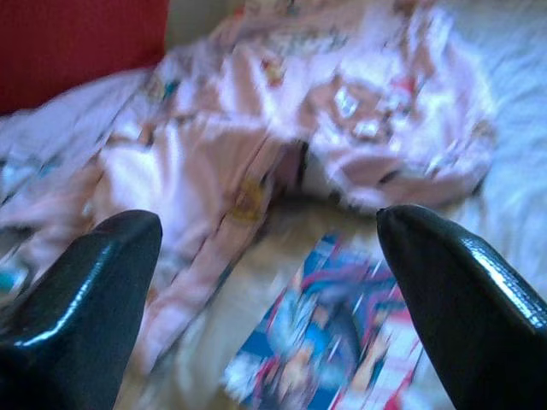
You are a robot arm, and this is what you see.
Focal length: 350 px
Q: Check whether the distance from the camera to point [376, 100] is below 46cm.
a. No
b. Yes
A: a
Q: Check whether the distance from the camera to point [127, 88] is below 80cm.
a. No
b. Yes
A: b
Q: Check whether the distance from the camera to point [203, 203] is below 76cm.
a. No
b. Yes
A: b
